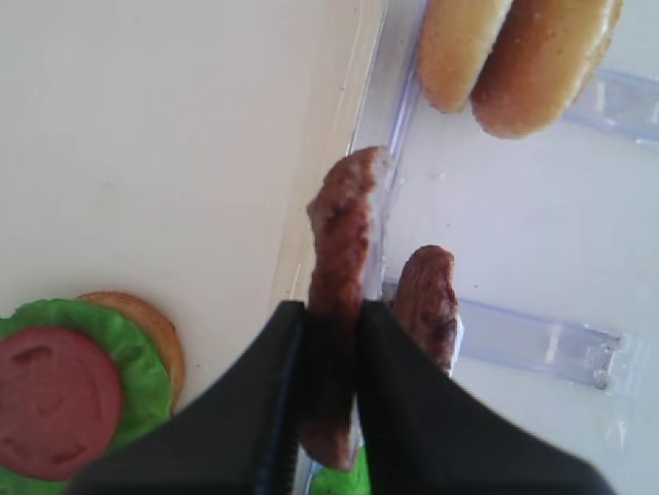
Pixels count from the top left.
The surface at [325, 99] has a depth from the camera of 11 inches.
The surface at [554, 50] has a depth from the camera of 8 inches.
The surface at [238, 456] has a depth from the camera of 2 inches.
The surface at [179, 139] has a depth from the camera of 11 inches.
The surface at [549, 136] has a depth from the camera of 11 inches.
